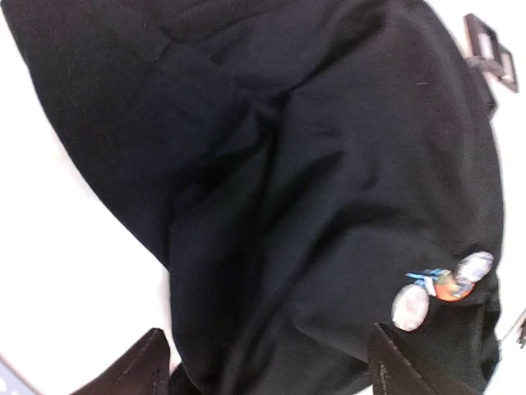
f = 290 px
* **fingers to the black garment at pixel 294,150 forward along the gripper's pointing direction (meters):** 0.108
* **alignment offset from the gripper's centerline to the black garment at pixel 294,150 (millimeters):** right by 19, up by 38
